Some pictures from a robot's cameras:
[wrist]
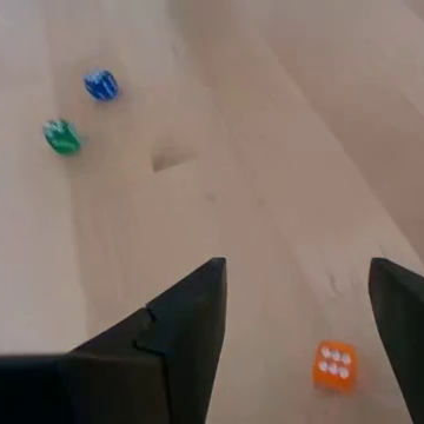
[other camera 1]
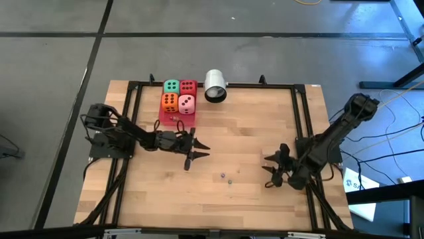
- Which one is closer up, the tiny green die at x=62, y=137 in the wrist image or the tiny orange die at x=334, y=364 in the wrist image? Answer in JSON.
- {"estimate": "tiny orange die"}
